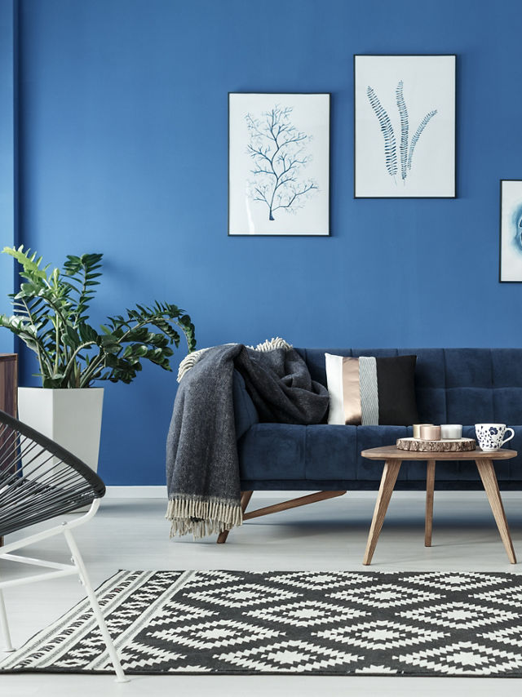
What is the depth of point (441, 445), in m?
3.36
